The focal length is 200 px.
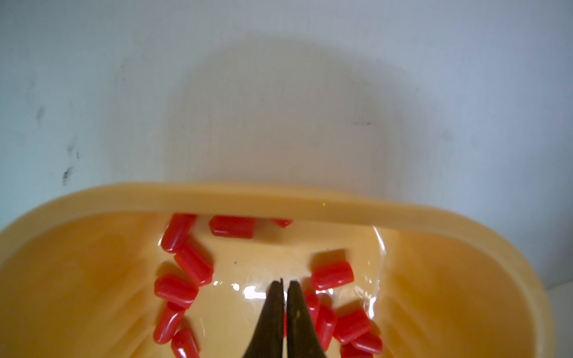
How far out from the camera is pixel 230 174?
0.366ft

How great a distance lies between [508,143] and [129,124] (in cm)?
21.1

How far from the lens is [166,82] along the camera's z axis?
0.102 metres

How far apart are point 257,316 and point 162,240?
0.072 m

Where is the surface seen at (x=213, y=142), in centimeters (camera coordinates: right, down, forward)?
(-3.9, -1.8, 10.8)

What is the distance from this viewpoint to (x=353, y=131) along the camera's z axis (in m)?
0.110

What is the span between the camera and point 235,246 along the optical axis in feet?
0.383

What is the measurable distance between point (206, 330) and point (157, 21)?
0.543 feet

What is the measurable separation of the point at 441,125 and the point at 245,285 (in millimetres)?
143

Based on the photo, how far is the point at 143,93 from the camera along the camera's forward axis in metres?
0.102

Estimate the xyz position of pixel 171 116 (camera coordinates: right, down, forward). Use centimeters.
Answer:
(-6.0, -3.0, 10.5)

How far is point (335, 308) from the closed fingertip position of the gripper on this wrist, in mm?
50

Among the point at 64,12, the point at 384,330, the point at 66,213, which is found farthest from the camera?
the point at 384,330

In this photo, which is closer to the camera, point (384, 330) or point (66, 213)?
point (66, 213)

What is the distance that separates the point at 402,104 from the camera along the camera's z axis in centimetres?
10.9

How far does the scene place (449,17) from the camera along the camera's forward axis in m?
0.102

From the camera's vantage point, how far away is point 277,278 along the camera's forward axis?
0.398 feet

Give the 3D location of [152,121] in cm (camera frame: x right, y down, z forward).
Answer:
(-7.0, -2.8, 10.5)

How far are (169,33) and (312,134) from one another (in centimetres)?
8.5

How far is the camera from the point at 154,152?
107 mm

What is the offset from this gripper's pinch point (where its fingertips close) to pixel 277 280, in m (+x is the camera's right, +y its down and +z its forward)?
(-0.005, 0.007, 0.024)

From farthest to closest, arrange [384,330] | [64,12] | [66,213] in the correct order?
1. [384,330]
2. [64,12]
3. [66,213]

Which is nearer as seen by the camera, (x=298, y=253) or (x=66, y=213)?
(x=66, y=213)

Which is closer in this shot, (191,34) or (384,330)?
(191,34)

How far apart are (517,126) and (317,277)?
14.0cm

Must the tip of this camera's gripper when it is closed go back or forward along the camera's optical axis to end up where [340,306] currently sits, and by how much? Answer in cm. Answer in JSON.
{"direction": "forward", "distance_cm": 3.0}

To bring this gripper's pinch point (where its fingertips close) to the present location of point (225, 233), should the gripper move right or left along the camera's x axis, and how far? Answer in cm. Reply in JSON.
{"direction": "left", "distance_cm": 3.3}
